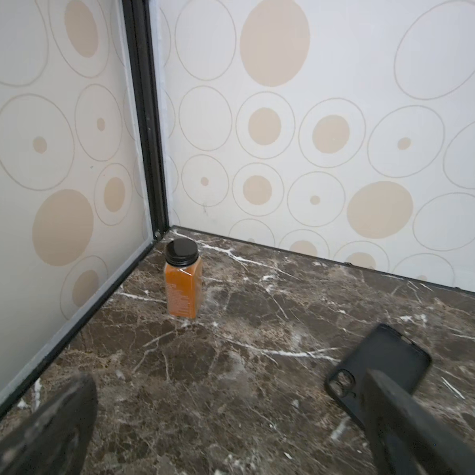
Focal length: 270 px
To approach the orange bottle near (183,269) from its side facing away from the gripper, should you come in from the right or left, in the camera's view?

Left

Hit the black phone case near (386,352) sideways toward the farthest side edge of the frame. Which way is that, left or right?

Left

